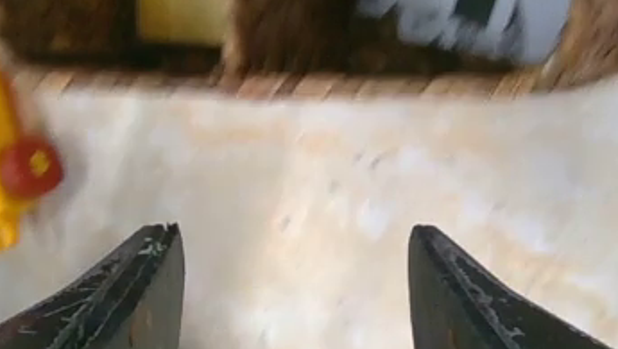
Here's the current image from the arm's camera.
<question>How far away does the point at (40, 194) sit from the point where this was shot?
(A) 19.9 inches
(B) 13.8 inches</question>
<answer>B</answer>
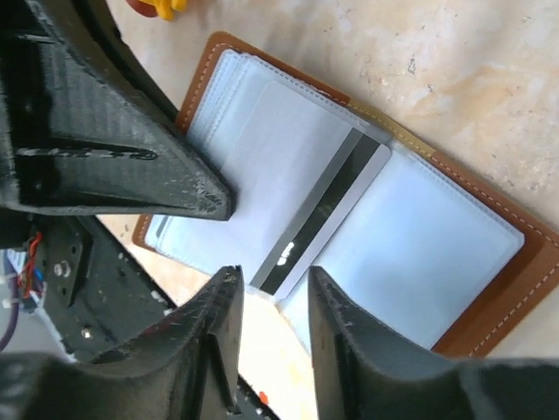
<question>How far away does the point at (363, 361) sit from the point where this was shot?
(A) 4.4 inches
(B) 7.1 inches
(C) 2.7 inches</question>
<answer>C</answer>
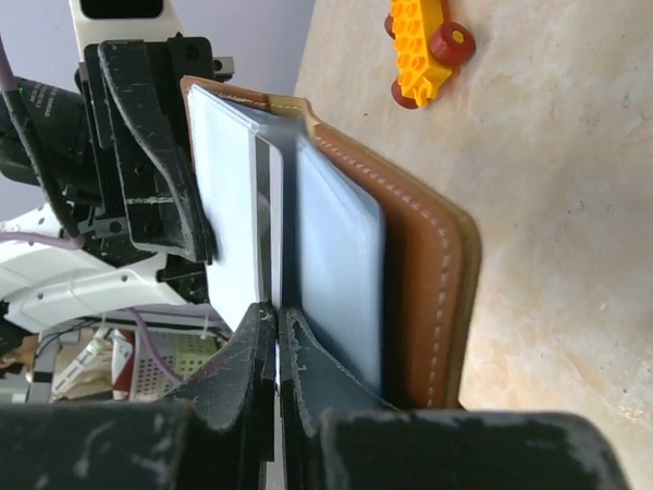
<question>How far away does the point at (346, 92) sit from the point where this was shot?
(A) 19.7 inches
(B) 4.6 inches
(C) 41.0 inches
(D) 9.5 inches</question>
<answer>A</answer>
